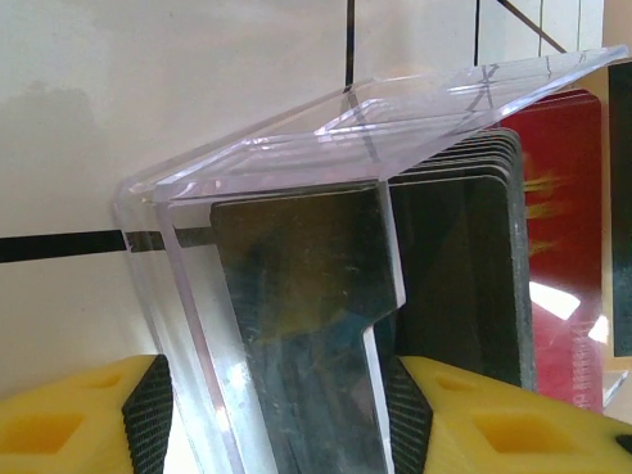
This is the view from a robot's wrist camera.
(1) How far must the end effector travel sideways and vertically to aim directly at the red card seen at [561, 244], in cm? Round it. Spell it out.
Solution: right: six centimetres, up: one centimetre
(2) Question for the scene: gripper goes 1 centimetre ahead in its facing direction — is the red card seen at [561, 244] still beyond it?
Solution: yep
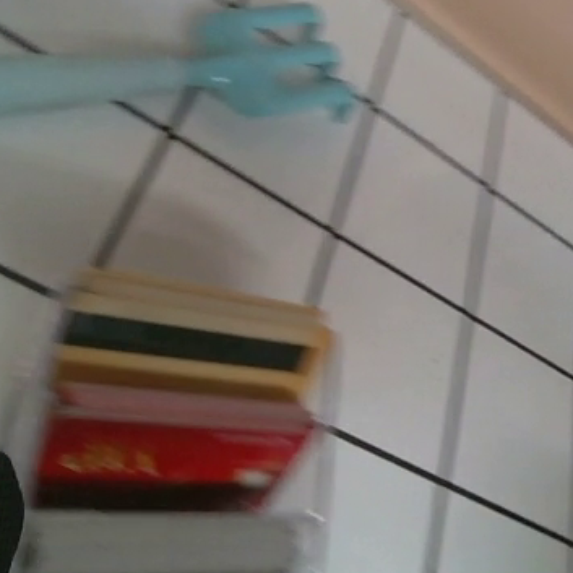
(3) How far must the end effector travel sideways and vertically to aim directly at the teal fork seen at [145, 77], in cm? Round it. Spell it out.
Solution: left: eight centimetres, up: one centimetre
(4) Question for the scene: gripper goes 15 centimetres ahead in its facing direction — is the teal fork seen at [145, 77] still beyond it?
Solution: yep
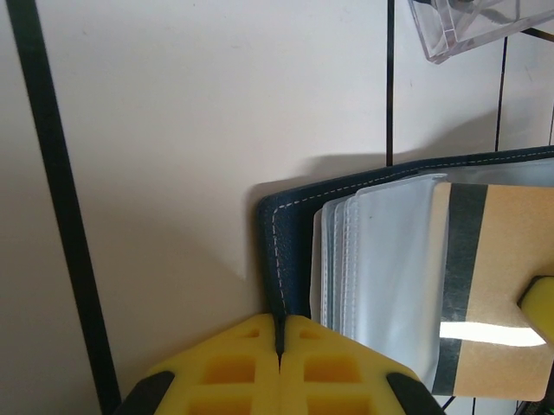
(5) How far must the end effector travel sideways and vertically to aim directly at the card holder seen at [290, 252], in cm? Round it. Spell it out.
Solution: right: zero centimetres, up: two centimetres
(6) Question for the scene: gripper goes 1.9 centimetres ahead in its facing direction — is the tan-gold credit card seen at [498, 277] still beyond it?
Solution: yep
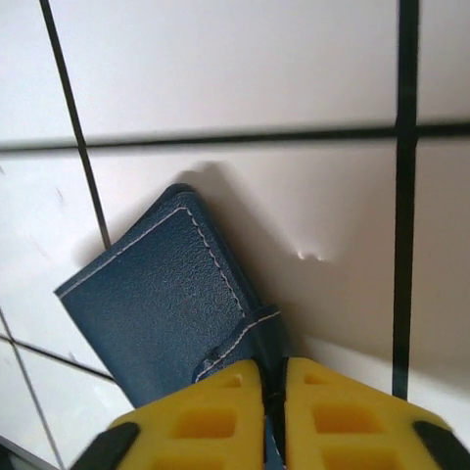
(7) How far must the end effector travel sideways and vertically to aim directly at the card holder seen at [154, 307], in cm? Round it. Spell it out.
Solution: left: three centimetres, up: zero centimetres
